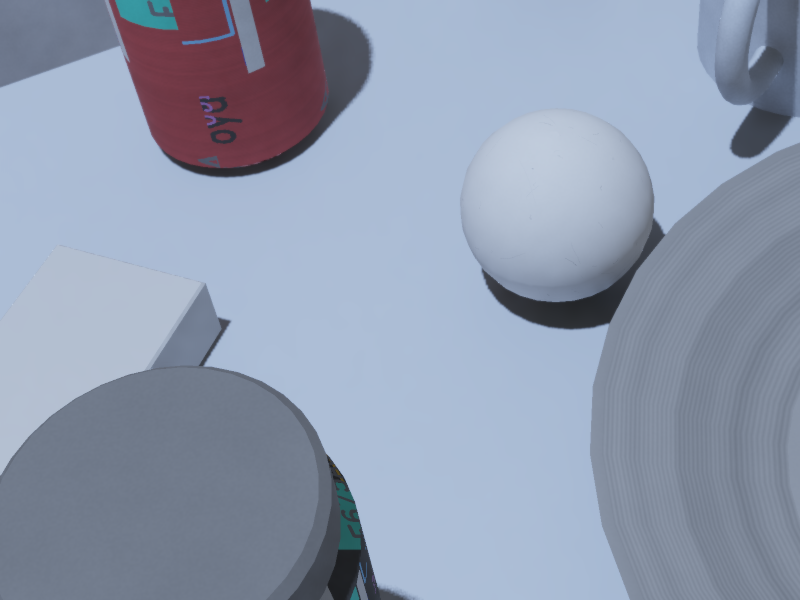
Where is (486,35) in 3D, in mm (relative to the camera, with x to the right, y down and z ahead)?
(32, -97, 492)

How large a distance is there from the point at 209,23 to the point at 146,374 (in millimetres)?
180

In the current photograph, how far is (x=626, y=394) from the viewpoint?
1.172ft

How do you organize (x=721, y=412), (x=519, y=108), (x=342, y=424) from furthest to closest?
(x=519, y=108), (x=342, y=424), (x=721, y=412)

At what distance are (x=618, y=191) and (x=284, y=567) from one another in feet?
0.590

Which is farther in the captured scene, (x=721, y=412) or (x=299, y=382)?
(x=299, y=382)

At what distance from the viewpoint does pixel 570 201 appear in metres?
0.365

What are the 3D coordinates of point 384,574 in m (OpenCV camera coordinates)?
(-0.004, 0.073, 0.354)

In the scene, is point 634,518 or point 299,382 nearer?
point 634,518

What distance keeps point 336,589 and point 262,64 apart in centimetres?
22.6

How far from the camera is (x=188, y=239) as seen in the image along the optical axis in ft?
1.449

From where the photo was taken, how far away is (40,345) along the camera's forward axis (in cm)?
38.8

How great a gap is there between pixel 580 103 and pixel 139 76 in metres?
0.150

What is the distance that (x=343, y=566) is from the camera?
0.806ft

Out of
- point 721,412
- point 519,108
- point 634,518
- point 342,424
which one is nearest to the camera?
point 634,518

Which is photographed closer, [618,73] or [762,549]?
[762,549]

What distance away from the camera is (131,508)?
0.781ft

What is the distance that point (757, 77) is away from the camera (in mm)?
421

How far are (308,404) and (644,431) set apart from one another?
0.100 m

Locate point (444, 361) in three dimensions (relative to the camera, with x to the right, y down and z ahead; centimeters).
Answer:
(1.3, 1.8, 39.7)

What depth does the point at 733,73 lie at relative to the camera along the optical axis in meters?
0.398

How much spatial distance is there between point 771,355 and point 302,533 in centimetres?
19.1

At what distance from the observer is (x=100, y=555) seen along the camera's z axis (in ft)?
0.763
